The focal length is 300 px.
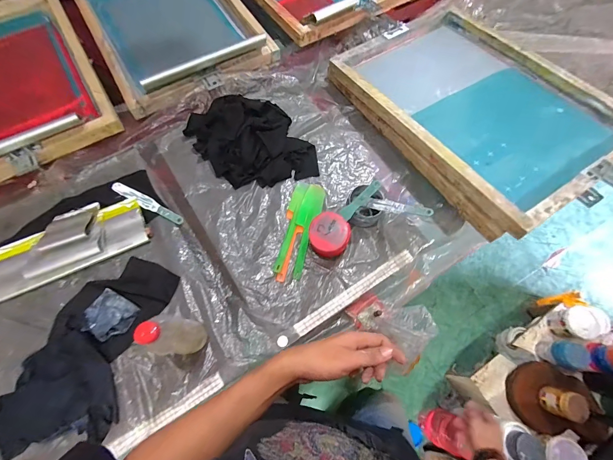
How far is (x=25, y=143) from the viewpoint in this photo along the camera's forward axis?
2.406ft

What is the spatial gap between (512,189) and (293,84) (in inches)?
24.59

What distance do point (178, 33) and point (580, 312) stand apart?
198.4 cm

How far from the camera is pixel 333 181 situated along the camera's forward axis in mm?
808

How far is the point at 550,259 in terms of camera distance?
172.0 centimetres

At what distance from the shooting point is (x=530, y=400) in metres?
1.154

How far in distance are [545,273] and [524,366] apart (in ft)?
2.373

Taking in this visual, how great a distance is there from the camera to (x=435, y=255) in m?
0.713

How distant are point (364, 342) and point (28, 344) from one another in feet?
2.392

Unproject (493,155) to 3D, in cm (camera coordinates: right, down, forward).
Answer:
(44.9, -17.8, 73.0)

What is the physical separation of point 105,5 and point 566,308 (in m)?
2.120

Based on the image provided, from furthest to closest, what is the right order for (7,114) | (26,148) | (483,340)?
(483,340) → (7,114) → (26,148)

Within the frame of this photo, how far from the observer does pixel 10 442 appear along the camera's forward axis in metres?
0.589

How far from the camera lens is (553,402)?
3.566 feet

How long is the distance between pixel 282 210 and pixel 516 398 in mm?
1175

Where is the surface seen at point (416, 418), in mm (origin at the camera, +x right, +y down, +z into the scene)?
(490, 844, 1359)

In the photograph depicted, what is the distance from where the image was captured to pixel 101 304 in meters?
0.677

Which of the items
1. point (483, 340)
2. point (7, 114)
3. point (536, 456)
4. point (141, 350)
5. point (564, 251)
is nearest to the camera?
point (141, 350)

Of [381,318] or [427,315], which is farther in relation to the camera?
[427,315]

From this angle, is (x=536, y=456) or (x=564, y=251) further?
(x=564, y=251)

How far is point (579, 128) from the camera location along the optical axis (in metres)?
0.771

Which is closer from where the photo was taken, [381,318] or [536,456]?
[381,318]

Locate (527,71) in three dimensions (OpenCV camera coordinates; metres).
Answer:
(0.606, -0.435, 0.832)
